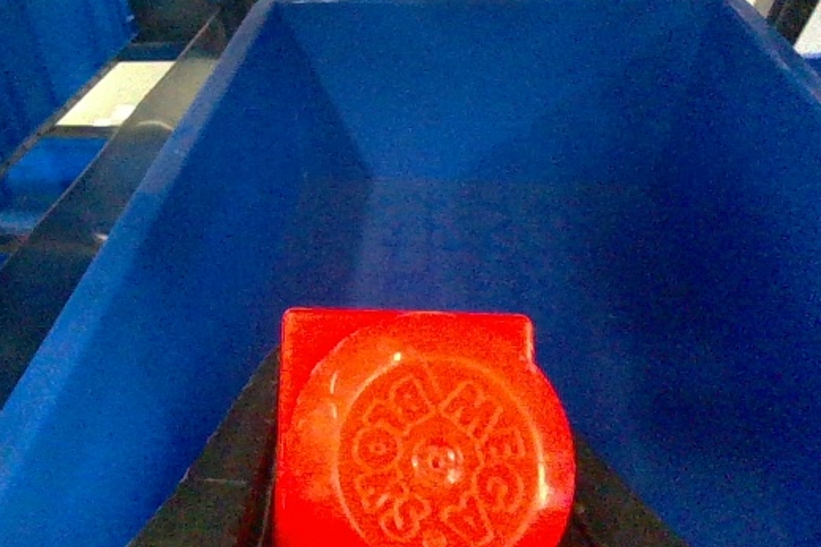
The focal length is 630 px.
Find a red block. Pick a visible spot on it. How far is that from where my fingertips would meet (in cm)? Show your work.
Where the fingertips would meet: pixel (382, 368), depth ≈ 10.1 cm
Red block: pixel (419, 445), depth ≈ 6.5 cm
Forward = object depth − fingertip depth = 6.5 − 10.1 = -3.6 cm
Right of the fingertips ≈ 0.1 cm
Down from the fingertips ≈ 0.0 cm
Straight-line distance = √(forward² + right² + down²) = √((-3.6)² + 0.1² + 0.0²) = 3.6 cm
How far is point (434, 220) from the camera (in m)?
0.535
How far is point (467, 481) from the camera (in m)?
0.063
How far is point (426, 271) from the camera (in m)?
0.495
